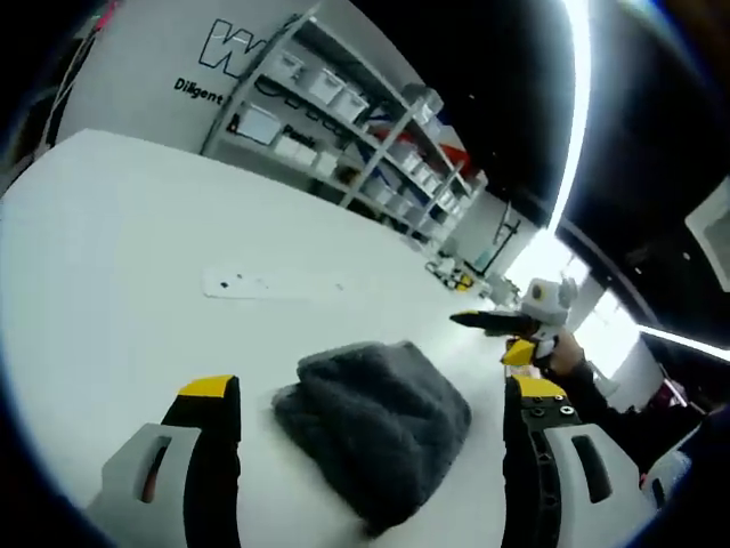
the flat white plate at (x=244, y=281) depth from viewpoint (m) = 0.299
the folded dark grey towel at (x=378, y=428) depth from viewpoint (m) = 0.158
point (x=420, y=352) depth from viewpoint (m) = 0.292
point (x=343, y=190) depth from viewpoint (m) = 2.433
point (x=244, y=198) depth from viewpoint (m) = 0.524
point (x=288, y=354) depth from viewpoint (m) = 0.250
